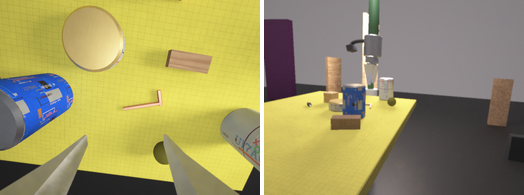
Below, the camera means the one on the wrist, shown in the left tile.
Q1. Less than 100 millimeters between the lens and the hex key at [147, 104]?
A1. no

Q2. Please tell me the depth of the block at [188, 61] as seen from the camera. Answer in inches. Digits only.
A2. 7.4

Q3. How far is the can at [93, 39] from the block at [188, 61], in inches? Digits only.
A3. 5.5

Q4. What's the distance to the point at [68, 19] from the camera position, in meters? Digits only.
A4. 0.172

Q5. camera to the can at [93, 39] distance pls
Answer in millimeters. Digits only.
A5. 176

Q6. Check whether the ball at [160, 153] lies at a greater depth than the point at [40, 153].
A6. no

